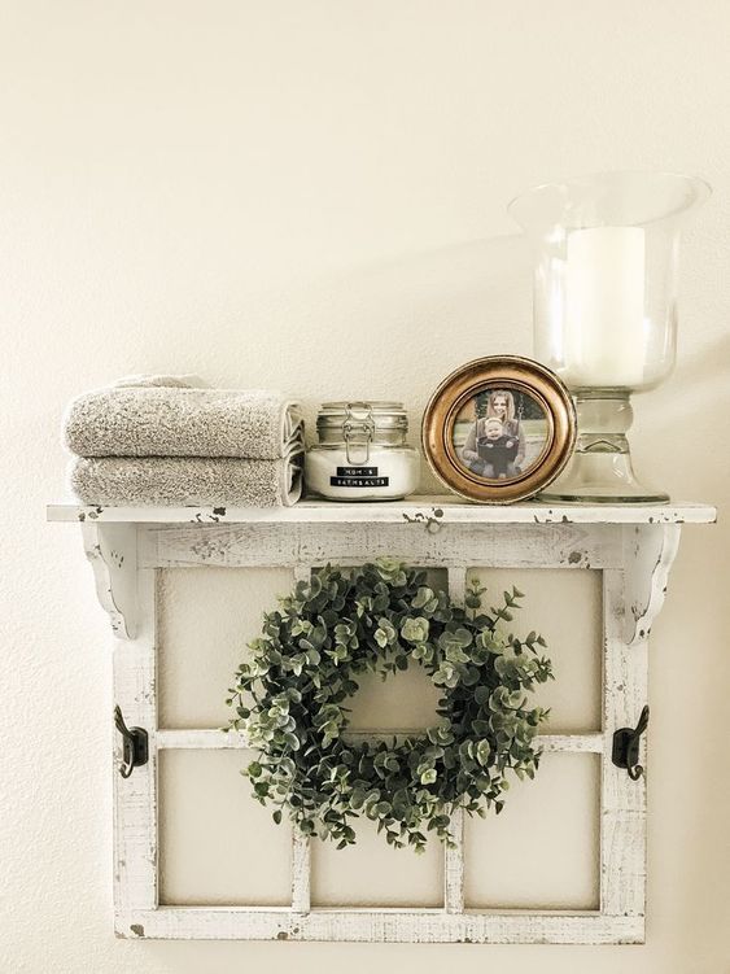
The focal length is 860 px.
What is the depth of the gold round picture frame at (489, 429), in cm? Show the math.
Opposite edges: (421, 429), (577, 430)
Physical size ≈ 17.0 cm
Apparent size = √((577 - 421)² + (430 - 429)²) = 156 px
Depth = focal length · physical size / apparent size = 860 · 17.0 / 156 = 93.7 cm
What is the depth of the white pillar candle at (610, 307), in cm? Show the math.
Opposite edges: (606, 227), (605, 387)
Physical size ≈ 17.1 cm
Apparent size = √((606 - 605)² + (387 - 227)²) = 160 px
Depth = focal length · physical size / apparent size = 860 · 17.1 / 160 = 91.9 cm
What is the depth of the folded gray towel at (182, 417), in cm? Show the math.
Opposite edges: (64, 420), (300, 424)
Physical size ≈ 24.0 cm
Apparent size = √((300 - 64)² + (424 - 420)²) = 236 px
Depth = focal length · physical size / apparent size = 860 · 24.0 / 236 = 87.5 cm
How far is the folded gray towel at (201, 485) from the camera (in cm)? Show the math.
Opposite edges: (69, 483), (303, 480)
Physical size ≈ 24.0 cm
Apparent size = √((303 - 69)² + (483 - 480)²) = 234 px
Depth = focal length · physical size / apparent size = 860 · 24.0 / 234 = 88.2 cm
